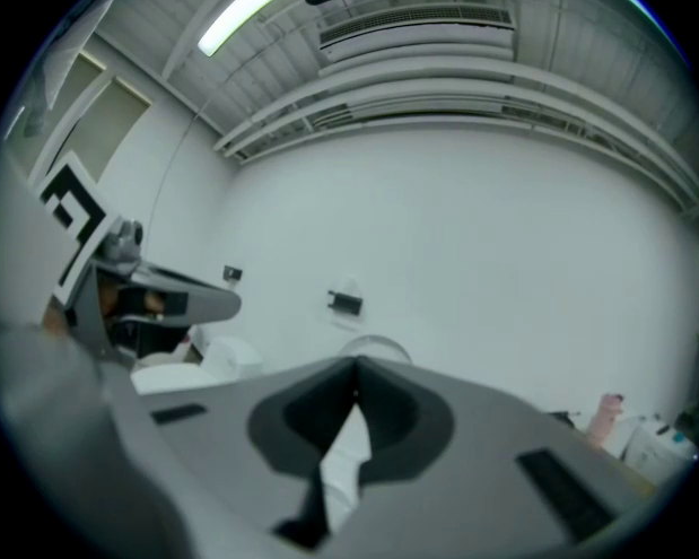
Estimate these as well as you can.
true distance point x=309, y=258 to point x=489, y=163:
134.3 cm.
point x=433, y=284 z distance from camera:
77.6 cm.
foreground pick, point x=271, y=258 vs point x=473, y=214:
Point x=473, y=214.
point x=322, y=198 camera range:
119.9 cm.
estimated depth of point x=309, y=258:
110.5 cm.
point x=489, y=163 distance to camera:
75.4 cm.
camera-to-point x=386, y=329 distance:
81.6 cm.
point x=433, y=284 ↔ point x=271, y=258 distance:
114.3 cm.
